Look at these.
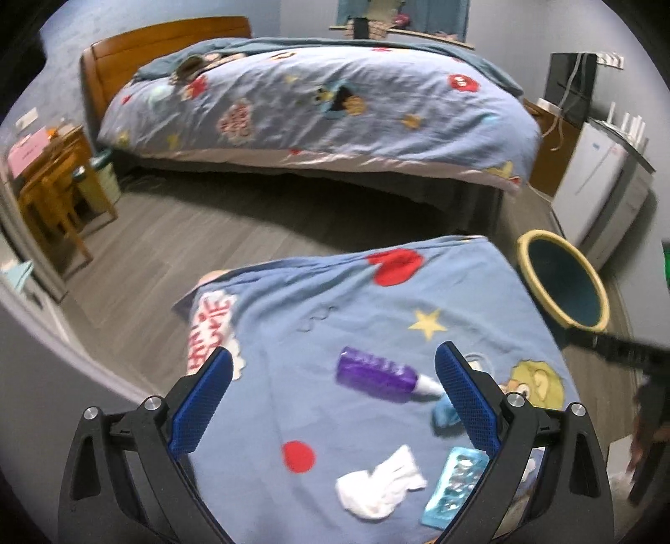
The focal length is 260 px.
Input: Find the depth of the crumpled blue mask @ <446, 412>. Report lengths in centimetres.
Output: approx. 22.3 cm
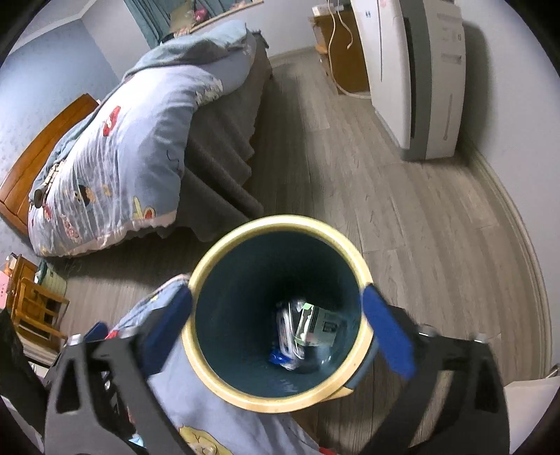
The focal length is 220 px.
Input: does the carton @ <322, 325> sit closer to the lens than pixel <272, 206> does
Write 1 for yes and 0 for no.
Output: 1
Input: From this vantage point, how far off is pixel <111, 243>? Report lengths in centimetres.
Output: approx. 54.6 cm
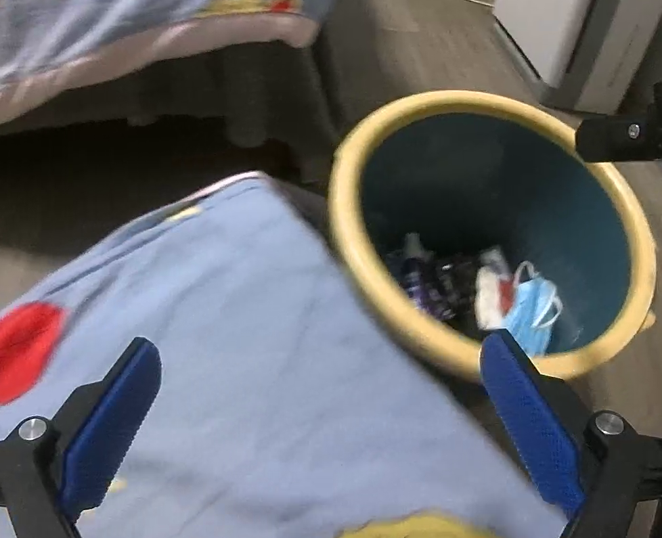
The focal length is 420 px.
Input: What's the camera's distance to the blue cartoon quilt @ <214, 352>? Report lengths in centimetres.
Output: approx. 24.2 cm
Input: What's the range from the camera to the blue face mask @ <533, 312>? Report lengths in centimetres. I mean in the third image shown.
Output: approx. 34.3 cm
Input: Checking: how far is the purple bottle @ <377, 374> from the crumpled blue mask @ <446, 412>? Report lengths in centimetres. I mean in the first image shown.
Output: approx. 8.7 cm
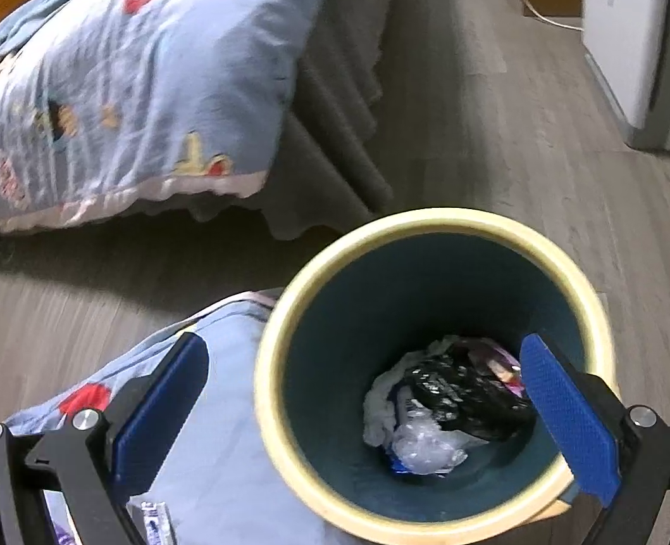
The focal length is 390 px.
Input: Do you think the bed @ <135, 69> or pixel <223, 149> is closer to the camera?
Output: pixel <223, 149>
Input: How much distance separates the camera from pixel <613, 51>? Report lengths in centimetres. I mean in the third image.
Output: approx. 63.2 cm
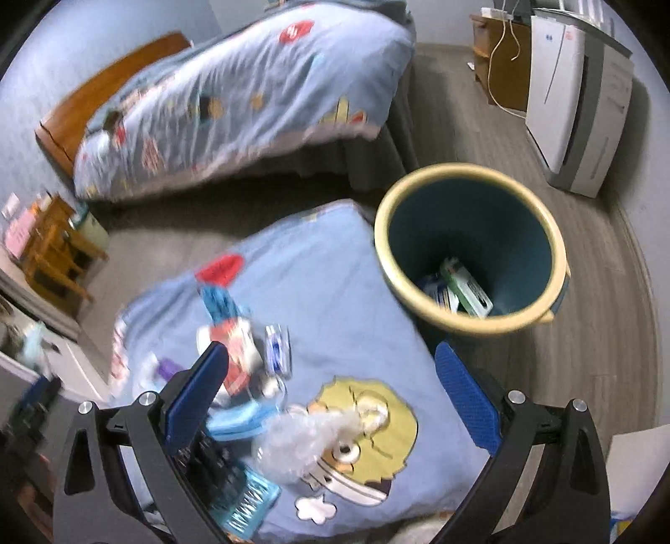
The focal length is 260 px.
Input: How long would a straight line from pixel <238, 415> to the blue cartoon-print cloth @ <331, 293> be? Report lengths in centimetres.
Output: approx. 17.9 cm
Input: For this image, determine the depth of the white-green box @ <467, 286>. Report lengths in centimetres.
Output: approx. 45.0 cm
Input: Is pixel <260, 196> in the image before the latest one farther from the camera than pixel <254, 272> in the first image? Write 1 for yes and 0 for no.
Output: 1
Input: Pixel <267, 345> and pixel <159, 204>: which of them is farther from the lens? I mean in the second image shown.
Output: pixel <267, 345>
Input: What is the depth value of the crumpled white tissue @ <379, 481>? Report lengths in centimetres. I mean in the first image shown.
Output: approx. 19.0 cm
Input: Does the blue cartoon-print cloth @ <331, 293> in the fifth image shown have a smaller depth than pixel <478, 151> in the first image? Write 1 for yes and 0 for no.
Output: 1
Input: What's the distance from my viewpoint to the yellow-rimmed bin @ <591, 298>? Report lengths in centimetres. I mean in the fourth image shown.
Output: approx. 23.3 cm
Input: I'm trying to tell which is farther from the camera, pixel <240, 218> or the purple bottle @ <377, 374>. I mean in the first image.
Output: pixel <240, 218>
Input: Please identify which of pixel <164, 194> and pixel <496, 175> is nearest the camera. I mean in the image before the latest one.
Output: pixel <164, 194>
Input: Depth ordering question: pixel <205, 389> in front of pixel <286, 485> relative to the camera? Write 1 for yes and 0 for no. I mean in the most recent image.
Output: 1
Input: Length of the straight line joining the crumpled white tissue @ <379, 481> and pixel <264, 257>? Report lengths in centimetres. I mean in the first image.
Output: approx. 62.5 cm
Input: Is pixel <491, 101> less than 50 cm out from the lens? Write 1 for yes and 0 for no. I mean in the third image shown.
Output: 1
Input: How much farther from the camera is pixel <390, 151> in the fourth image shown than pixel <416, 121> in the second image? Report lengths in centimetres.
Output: 27.2 cm
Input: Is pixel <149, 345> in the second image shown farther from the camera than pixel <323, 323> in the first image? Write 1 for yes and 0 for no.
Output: 0
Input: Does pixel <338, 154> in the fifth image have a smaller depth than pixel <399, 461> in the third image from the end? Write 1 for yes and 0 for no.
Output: 0
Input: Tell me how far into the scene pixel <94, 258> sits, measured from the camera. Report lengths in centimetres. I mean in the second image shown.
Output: approx. 96.4 cm
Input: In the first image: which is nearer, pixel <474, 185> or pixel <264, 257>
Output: pixel <474, 185>
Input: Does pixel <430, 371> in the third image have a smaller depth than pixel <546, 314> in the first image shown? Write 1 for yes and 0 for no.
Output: 1
